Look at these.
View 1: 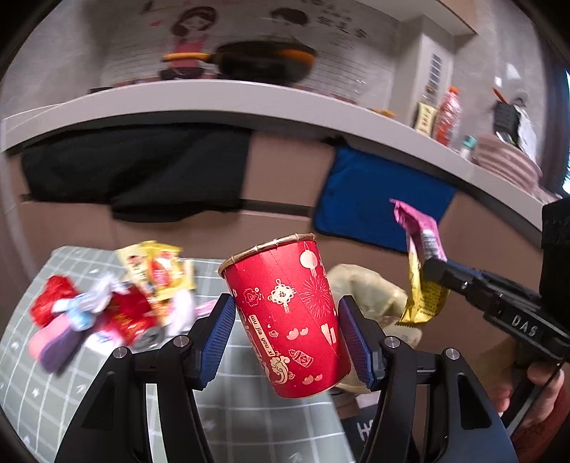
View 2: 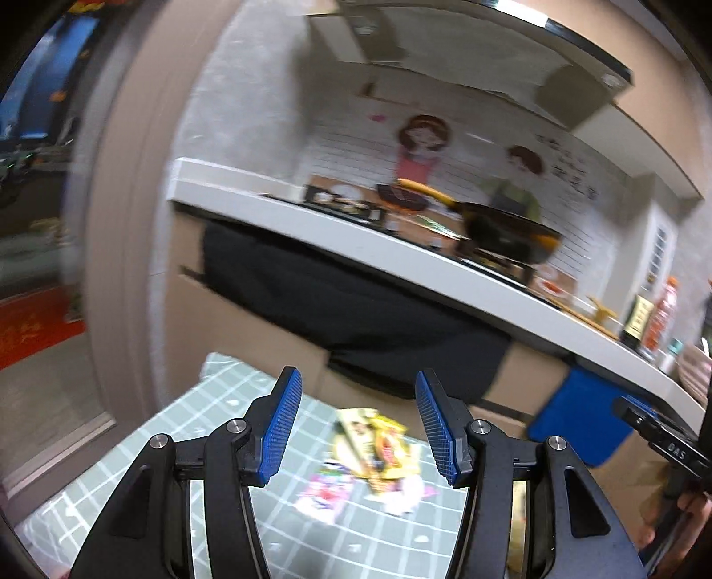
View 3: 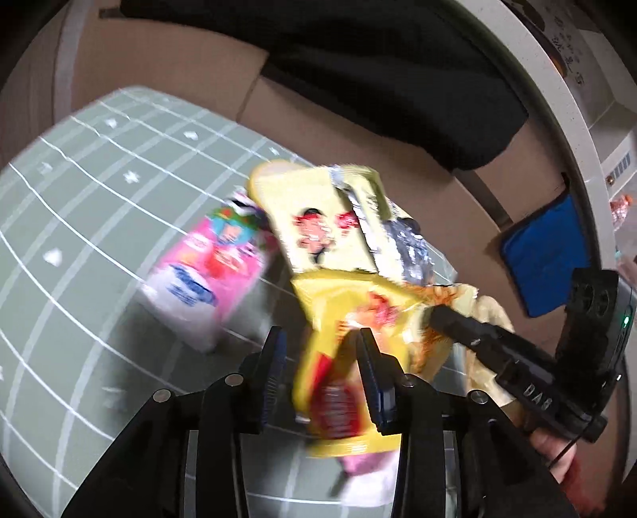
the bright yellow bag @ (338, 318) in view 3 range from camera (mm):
116
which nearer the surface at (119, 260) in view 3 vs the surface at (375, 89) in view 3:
surface at (119, 260) in view 3
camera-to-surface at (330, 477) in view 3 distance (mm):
123
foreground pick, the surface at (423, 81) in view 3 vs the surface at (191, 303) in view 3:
surface at (191, 303) in view 3
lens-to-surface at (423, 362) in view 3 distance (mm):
160
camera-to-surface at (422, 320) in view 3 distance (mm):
155
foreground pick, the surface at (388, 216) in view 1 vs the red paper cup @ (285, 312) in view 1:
red paper cup @ (285, 312) in view 1
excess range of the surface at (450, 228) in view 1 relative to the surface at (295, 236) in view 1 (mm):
390
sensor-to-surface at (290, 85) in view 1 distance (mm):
519
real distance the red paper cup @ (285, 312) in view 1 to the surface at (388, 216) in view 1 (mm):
443
